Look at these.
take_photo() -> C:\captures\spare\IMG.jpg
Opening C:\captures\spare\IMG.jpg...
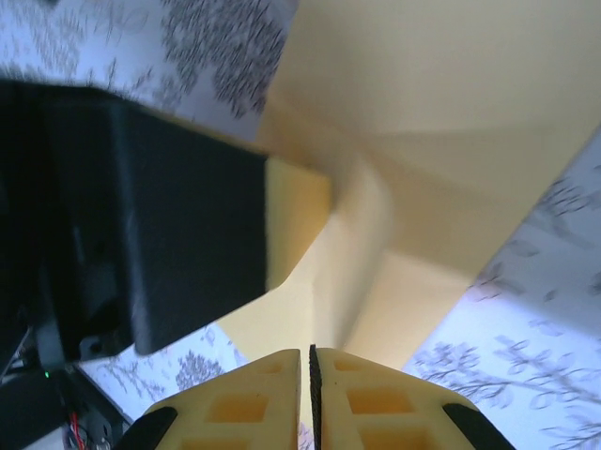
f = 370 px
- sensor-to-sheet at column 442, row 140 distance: 106mm
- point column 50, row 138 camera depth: 72mm
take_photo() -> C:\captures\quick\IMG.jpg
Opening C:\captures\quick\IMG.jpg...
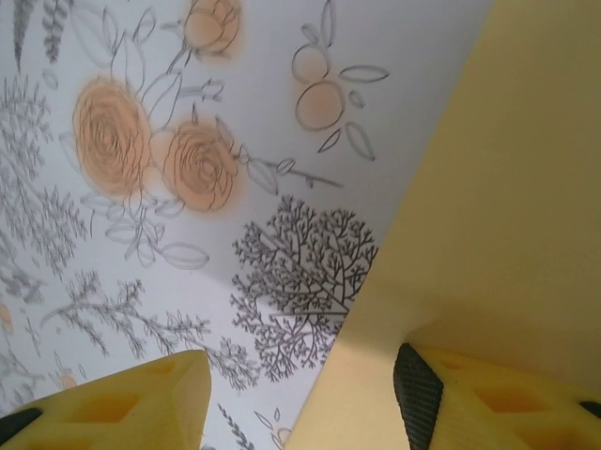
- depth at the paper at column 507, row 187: 74mm
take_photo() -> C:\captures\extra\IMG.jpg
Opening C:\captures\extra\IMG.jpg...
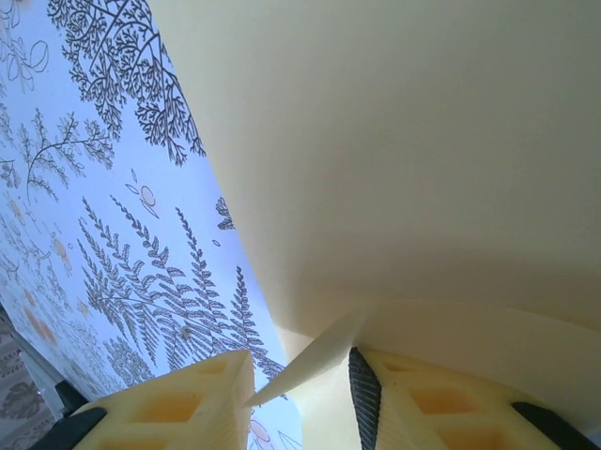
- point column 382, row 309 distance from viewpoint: 79mm
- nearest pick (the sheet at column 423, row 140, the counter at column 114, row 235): The sheet
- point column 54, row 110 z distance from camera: 142mm
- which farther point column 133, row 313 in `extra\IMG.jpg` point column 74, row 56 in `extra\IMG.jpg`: Point column 133, row 313 in `extra\IMG.jpg`
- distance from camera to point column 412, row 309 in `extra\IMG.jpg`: 75mm
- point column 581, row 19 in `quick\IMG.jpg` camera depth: 63mm
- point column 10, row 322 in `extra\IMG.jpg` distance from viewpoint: 487mm
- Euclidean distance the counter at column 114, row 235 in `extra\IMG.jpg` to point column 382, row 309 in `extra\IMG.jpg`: 124mm
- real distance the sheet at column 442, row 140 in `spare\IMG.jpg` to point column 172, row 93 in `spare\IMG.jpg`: 126mm
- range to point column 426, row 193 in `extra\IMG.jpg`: 64mm
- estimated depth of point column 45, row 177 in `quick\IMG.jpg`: 149mm
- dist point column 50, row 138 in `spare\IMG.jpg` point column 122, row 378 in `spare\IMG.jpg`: 276mm
